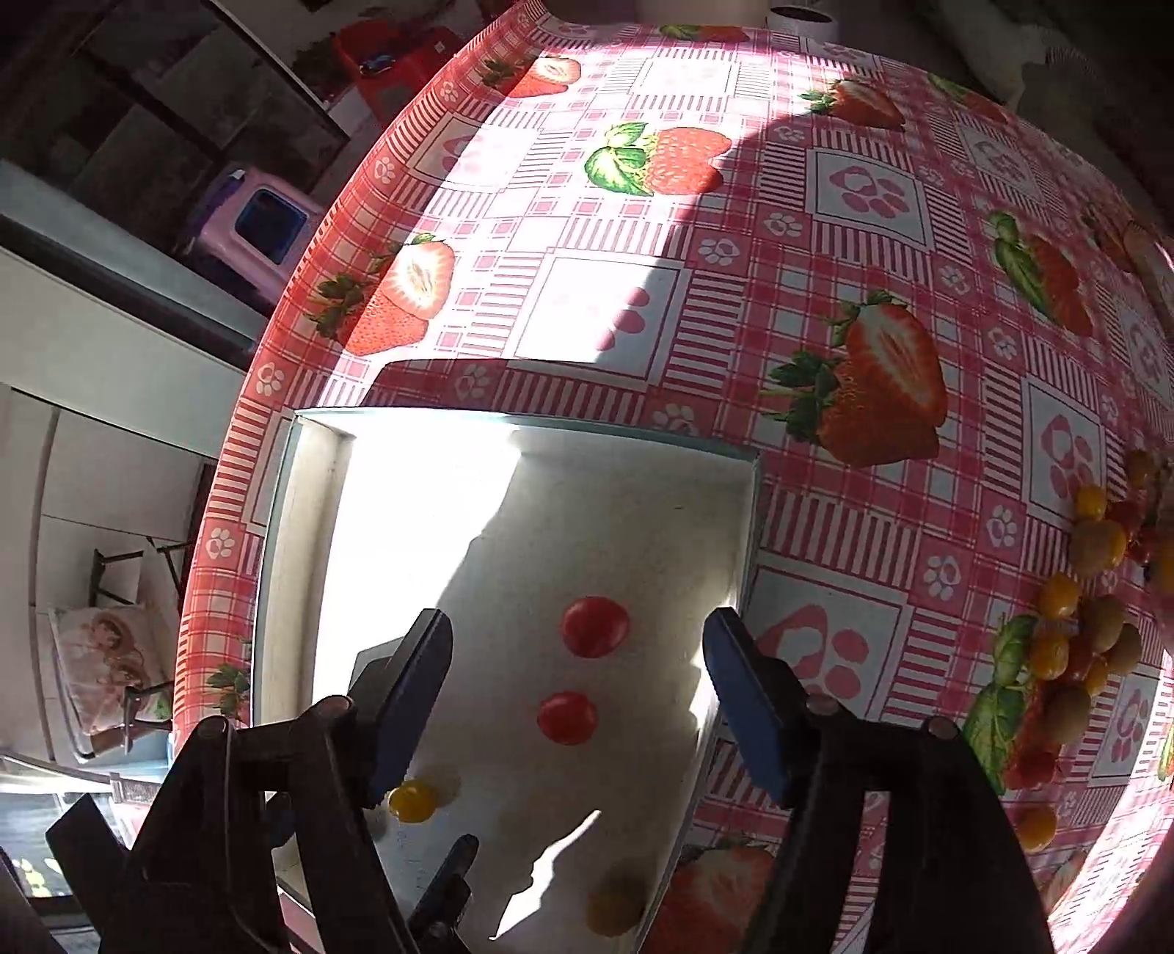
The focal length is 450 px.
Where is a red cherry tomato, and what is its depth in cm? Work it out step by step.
Location: (593, 627)
Edges: (560, 627), (629, 627)
Apparent size = 629 - 560 = 69 px
Actual size ~ 2.4 cm
Depth = focal length * actual size / apparent size = 450 * 2.4 / 69 = 15.7 cm
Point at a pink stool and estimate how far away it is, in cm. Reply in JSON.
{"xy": [254, 223], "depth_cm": 86.7}
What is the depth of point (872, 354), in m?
0.157
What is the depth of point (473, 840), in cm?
14.9
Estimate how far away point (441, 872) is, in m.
0.127
